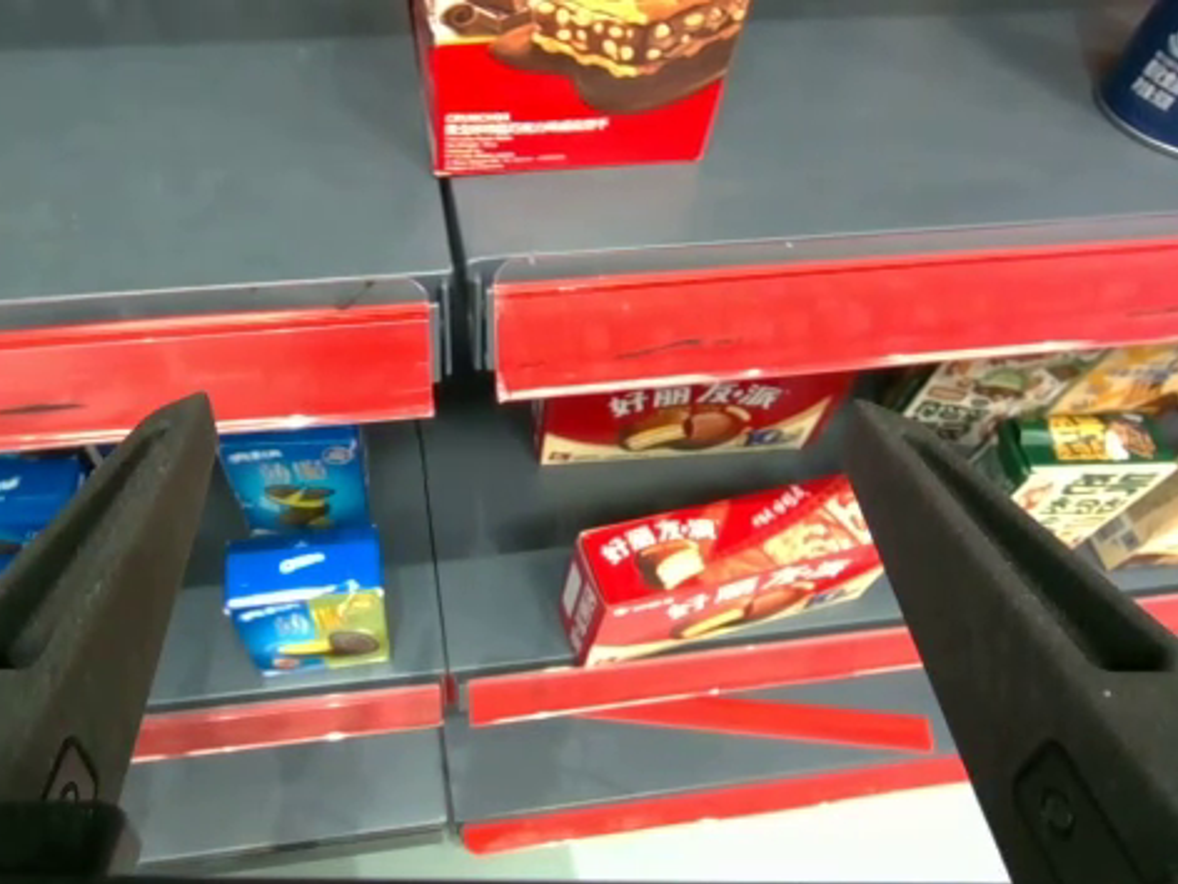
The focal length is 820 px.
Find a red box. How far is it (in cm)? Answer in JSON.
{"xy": [570, 83], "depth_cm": 26.5}
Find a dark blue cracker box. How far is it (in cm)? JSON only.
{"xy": [305, 588], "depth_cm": 53.0}
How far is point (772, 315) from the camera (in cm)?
28.4
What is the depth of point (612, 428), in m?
0.712
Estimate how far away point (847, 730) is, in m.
1.017
